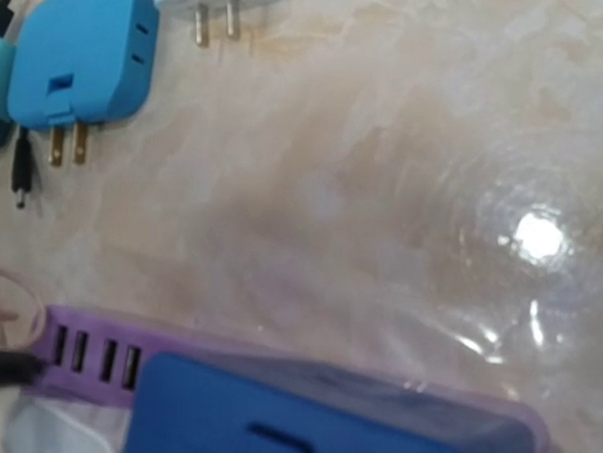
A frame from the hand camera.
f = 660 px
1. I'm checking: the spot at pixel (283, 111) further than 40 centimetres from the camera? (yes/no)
No
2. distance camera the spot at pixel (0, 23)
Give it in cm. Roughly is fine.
Estimated at 28 centimetres.
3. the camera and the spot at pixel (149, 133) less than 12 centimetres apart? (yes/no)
No
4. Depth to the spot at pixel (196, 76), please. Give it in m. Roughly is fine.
About 0.23 metres.
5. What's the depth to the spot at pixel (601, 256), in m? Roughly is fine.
I'd estimate 0.16 metres.
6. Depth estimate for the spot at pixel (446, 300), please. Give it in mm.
It's about 178 millimetres away.
